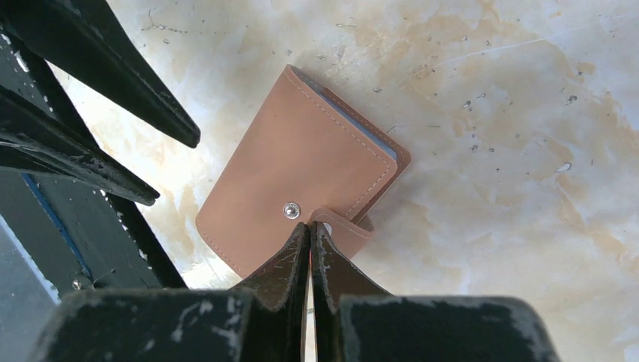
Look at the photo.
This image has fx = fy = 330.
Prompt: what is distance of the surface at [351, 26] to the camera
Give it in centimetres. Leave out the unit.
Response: 15.7

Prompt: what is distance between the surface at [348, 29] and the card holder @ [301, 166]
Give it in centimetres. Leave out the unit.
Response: 7.0

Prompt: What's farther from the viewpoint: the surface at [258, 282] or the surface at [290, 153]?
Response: surface at [290, 153]

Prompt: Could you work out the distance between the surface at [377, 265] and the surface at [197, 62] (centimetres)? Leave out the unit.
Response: 15.8

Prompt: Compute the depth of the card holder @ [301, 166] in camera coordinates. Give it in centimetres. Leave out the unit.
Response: 15.5

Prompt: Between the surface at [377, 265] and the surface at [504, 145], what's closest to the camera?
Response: surface at [504, 145]

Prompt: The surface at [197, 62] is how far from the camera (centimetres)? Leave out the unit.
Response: 18.7

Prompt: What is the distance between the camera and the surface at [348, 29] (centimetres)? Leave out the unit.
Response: 15.8

